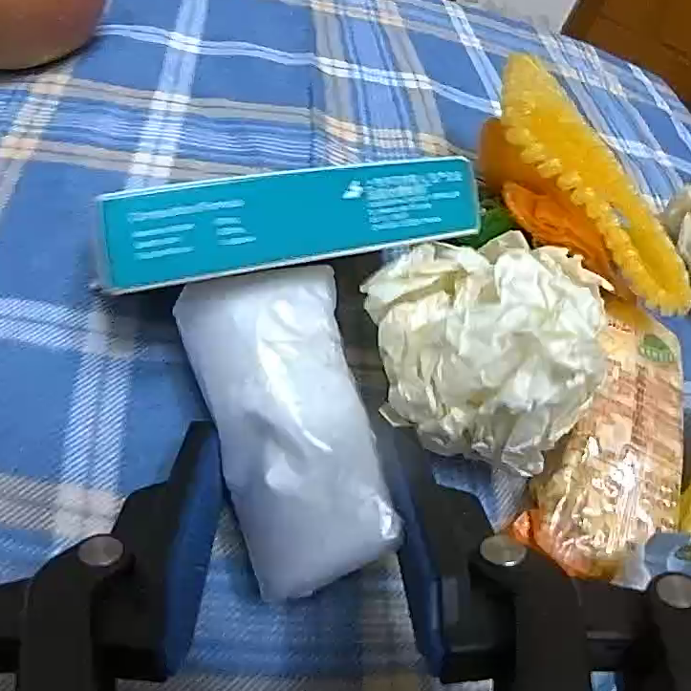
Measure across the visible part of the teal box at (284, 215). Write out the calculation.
True size ≈ 1.9 cm
Edges: (278, 171), (292, 263)
Size in pixels = sqrt((292 - 278)^2 + (263 - 171)^2) = 93 px
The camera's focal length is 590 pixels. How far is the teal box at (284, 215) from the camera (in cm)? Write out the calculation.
Depth = focal length * true size / size in pixels = 590 * 1.9 / 93 = 12.1 cm
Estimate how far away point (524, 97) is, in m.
0.15
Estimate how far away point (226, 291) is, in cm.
12.4
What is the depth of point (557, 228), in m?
0.15
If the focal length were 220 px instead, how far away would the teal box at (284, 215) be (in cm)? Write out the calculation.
Depth = focal length * true size / size in pixels = 220 * 1.9 / 93 = 4.5 cm
